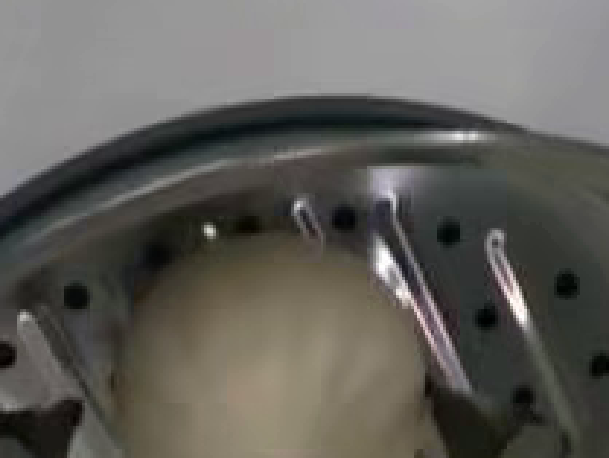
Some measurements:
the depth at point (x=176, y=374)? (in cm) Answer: Around 23.8cm.
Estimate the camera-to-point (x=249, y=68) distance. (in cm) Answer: Its depth is about 37.7cm.
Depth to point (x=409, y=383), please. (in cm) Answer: Point (x=409, y=383) sits about 24.2cm away.
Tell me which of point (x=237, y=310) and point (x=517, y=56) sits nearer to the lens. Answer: Looks like point (x=237, y=310).
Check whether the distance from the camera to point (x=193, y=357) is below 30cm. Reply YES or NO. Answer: YES.
